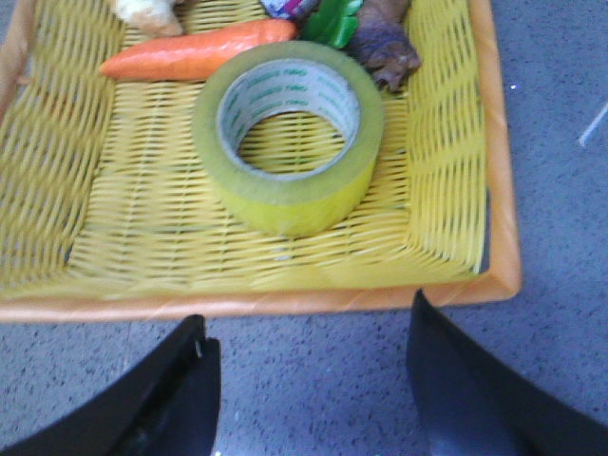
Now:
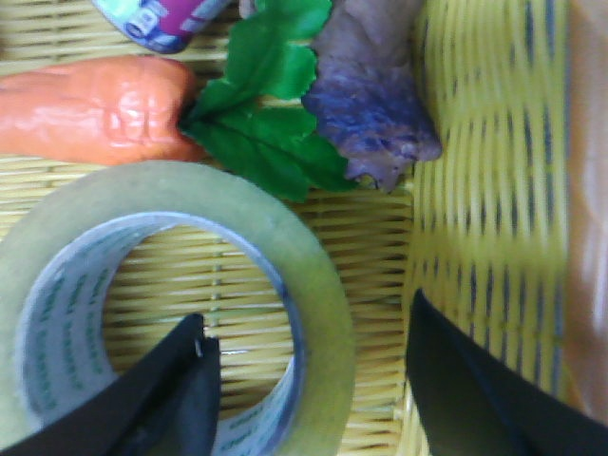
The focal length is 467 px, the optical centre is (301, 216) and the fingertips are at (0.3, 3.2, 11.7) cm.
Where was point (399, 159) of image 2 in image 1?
[399, 67]
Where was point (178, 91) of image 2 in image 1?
[291, 31]
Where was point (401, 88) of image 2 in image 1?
[398, 30]
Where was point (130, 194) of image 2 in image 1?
[276, 51]
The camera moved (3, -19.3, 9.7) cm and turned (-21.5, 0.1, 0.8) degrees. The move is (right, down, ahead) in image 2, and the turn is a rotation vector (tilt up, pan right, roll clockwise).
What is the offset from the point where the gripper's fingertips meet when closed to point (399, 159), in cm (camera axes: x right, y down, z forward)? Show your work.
Match in image 1: (399, 67)
Lens distortion: small
Without the rotation = (399, 67) rotated by (21.5, -0.1, -0.8) degrees = (417, -167)
Parallax in y = -167 − 159 = -326 px
Pixels from centre = -167 − 216 = -383 px
Depth = (focal length × move down − pixels from centre × move ahead) / parallax = (467 × (-19.3) − (-383) × 9.7) / (-326) = (-9013.1 − (-3715.1)) / (-326) = -5298 / (-326) = 16.3 cm
Right of the camera = (x − centre x) × depth / focal length = (399 − 301) × 16.3 / 467 = 3.4 cm
Down from the camera = (y − centre y) × depth / focal length = (159 − 216) × 16.3 / 467 = -2.0 cm
From the fingertips = (right, down, depth) − fingertips = (3.4, -2.0, 16.3) − (0.3, 3.2, 11.7) = (3.1, -5.2, 4.6) cm
Between the fingers? no
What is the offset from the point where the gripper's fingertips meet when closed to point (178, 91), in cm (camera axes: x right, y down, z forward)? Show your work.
Match in image 1: (291, 31)
Lens distortion: small
Without the rotation = (291, 31) rotated by (21.5, -0.1, -0.8) degrees = (283, -221)
Parallax in y = -221 − 91 = -312 px
Pixels from centre = -221 − 216 = -437 px
Depth = (focal length × move down − pixels from centre × move ahead) / parallax = (467 × (-19.3) − (-437) × 9.7) / (-312) = (-9013.1 − (-4238.9)) / (-312) = -4774.2 / (-312) = 15.3 cm
Right of the camera = (x − centre x) × depth / focal length = (178 − 301) × 15.3 / 467 = -4.0 cm
Down from the camera = (y − centre y) × depth / focal length = (91 − 216) × 15.3 / 467 = -4.1 cm
From the fingertips = (right, down, depth) − fingertips = (-4.0, -4.1, 15.3) − (0.3, 3.2, 11.7) = (-4.3, -7.3, 3.6) cm
Between the fingers? no
